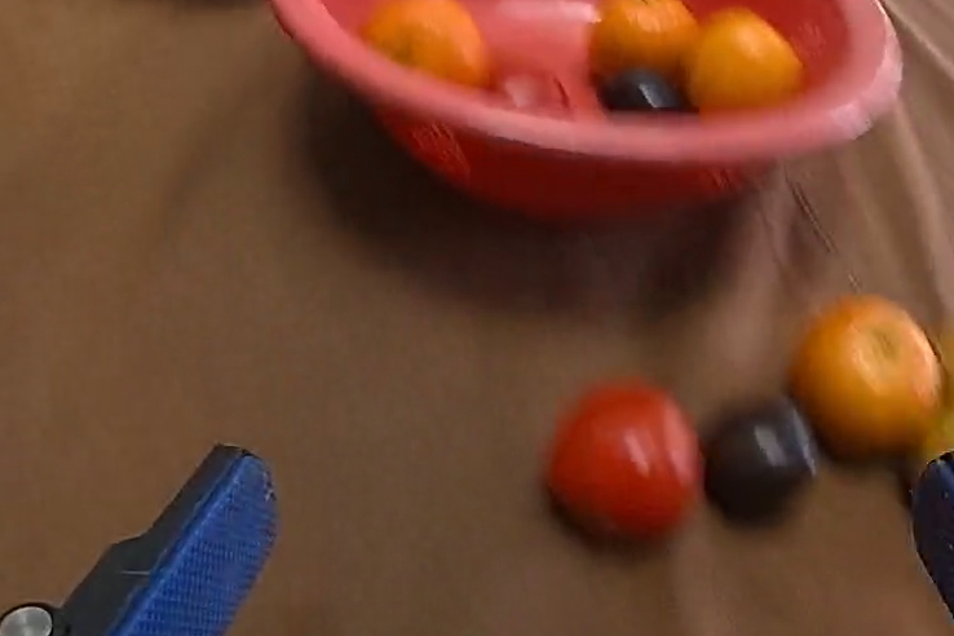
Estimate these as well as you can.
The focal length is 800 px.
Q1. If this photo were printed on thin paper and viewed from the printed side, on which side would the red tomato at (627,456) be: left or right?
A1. Right

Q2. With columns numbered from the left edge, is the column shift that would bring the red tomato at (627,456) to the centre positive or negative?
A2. Negative

